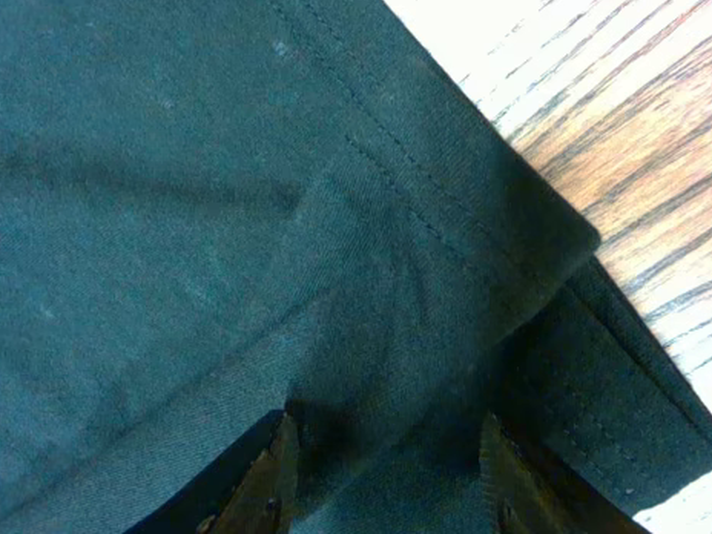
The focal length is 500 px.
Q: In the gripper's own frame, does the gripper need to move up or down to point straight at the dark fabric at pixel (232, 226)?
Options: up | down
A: up
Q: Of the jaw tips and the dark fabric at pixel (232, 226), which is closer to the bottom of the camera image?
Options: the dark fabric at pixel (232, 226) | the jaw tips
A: the jaw tips
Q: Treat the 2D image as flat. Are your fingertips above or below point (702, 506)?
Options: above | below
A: above
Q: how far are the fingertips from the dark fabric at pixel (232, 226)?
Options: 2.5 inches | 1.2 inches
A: 2.5 inches
